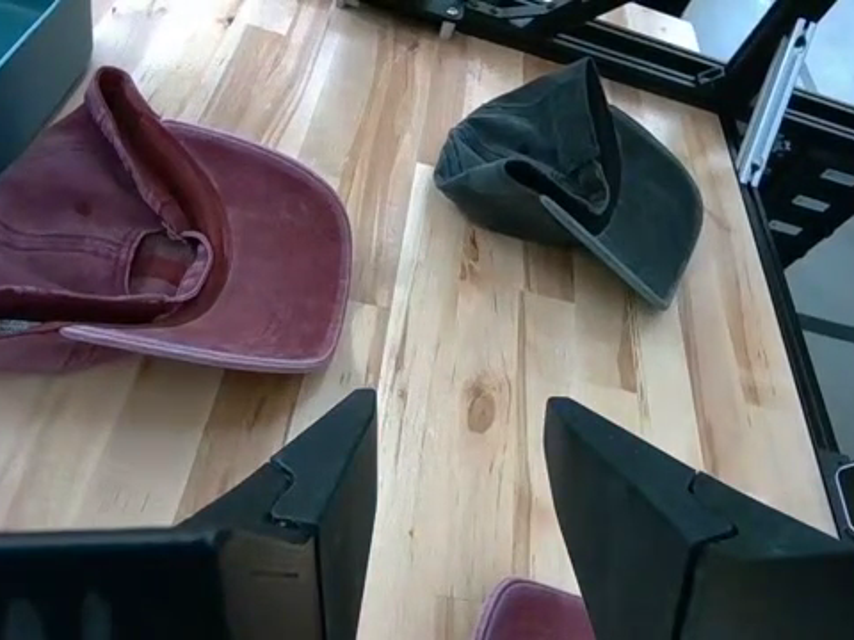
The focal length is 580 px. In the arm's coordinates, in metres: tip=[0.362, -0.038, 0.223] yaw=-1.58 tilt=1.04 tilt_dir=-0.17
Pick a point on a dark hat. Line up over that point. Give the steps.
Dark hat: pixel (577, 169)
Going straight down, the gripper lands at: (336, 634)
Error right in the image ~ 0.159 m
Error up in the image ~ 0.347 m
Image right, in the arm's axes = (cos(yaw), sin(yaw)) = (cos(-1.58), sin(-1.58)) = (-0.009, -1.000)
Image up, in the arm's axes = (-sin(yaw), cos(yaw)) = (1.000, -0.009)
Move = error right * image right + error up * image up = 0.159 * (-0.009, -1.000) + 0.347 * (1.000, -0.009) = (0.346, -0.162) m
New position = tip + move = (0.362, -0.038) + (0.346, -0.162) = (0.708, -0.200) m
Distance to move = sqrt(0.346**2 + (-0.162)**2) = 0.382 m
Already lined up (within 0.02 m)? 0.382 >= 0.02, so no
